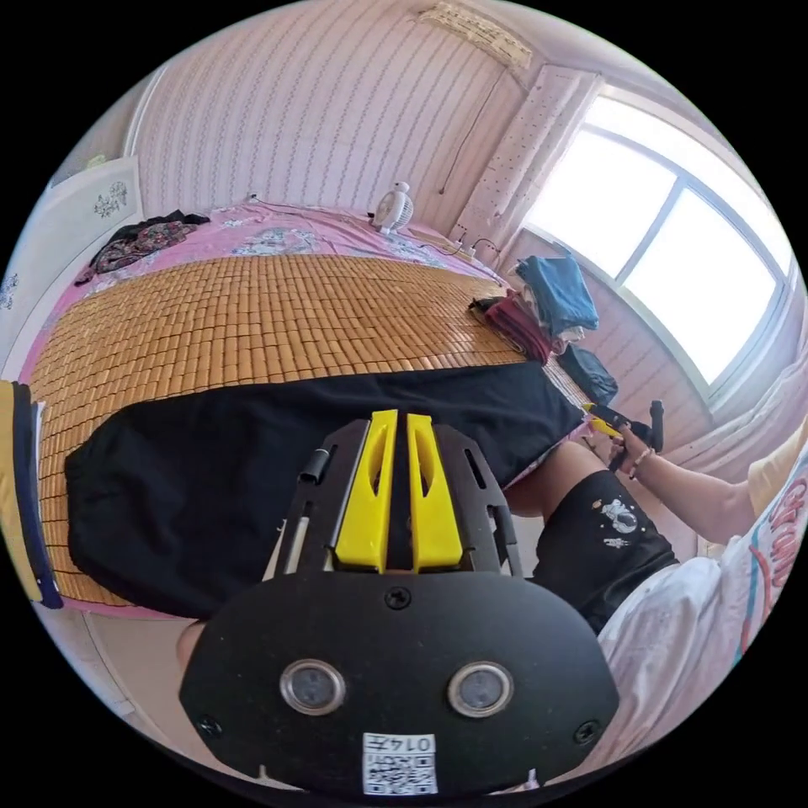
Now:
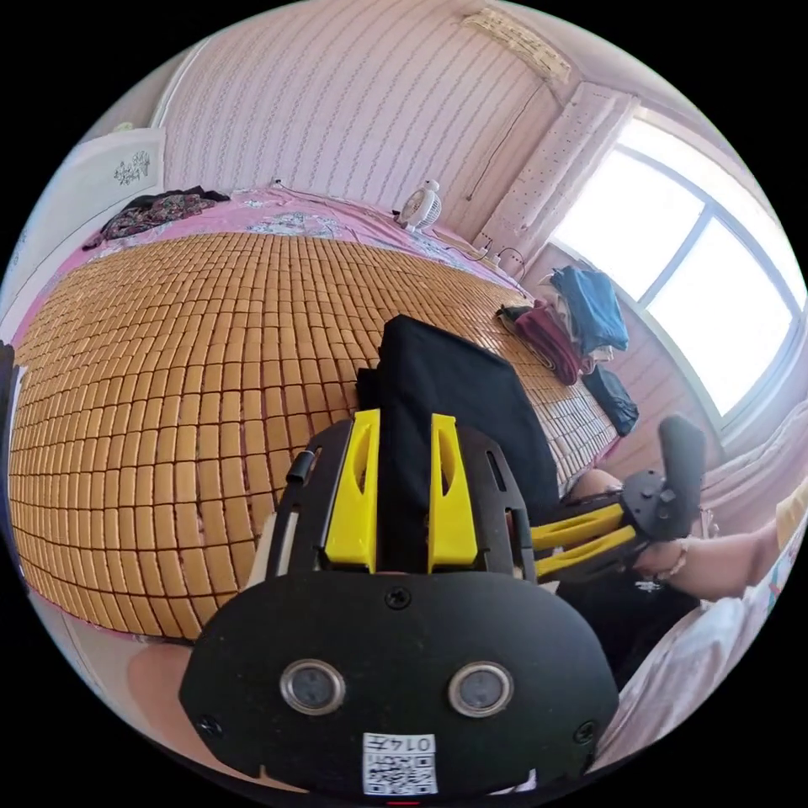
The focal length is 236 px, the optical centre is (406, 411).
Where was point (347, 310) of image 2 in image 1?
[331, 322]
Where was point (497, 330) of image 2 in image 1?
[470, 323]
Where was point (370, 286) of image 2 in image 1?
[350, 297]
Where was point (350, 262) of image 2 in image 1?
[330, 275]
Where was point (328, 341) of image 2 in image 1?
[319, 352]
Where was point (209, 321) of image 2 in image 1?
[218, 345]
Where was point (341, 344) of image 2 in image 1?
[330, 354]
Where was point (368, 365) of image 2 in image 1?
[354, 371]
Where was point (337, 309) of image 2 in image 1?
[323, 323]
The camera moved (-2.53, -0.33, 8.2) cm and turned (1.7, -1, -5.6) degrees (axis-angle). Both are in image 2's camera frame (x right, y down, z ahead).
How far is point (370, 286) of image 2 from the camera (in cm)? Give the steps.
Match in image 1: (350, 297)
Lens distortion: too large to triangulate
Depth ≈ 51.5 cm
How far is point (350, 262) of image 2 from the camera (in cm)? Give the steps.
Match in image 1: (330, 275)
Lens distortion: too large to triangulate
Depth ≈ 56.0 cm
